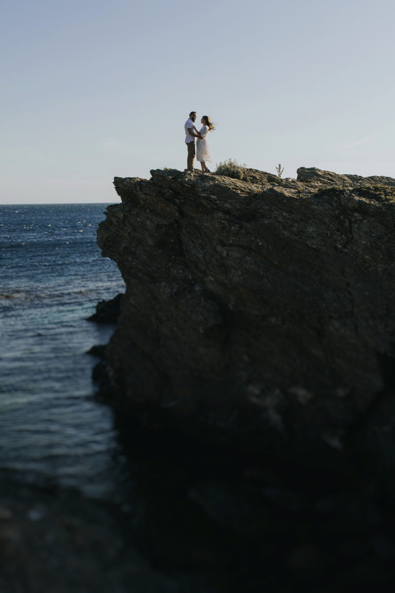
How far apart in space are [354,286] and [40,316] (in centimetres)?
2248

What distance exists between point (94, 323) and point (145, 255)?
10.7 m

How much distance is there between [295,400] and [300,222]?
7788 mm

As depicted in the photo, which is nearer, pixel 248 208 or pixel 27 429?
pixel 27 429

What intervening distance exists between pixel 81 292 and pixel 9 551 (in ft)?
99.5

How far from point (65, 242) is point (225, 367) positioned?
6897 cm

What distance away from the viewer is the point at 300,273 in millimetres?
17578

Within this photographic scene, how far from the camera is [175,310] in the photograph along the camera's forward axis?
719 inches

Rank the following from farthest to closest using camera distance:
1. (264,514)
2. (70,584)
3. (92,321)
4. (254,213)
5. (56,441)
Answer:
(92,321) > (254,213) > (56,441) > (264,514) > (70,584)

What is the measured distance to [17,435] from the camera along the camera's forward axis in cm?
1575

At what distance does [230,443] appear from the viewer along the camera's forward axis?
48.8ft

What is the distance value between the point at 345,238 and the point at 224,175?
24.6 feet

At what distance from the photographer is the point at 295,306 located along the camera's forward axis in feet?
55.1

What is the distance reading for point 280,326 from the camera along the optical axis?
16.8 m

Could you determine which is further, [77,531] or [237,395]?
[237,395]

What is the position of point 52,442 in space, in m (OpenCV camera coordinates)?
(-5.24, 5.27, 15.32)

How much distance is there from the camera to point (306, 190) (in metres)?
20.3

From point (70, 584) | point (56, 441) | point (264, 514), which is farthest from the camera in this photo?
point (56, 441)

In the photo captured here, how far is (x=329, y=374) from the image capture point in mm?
15344

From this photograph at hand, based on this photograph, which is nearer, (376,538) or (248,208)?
(376,538)

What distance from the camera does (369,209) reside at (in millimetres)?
17969

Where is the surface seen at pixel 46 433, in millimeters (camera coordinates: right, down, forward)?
(-5676, 5135, 15945)

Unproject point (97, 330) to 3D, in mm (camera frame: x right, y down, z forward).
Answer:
(-6662, 2237, 28188)
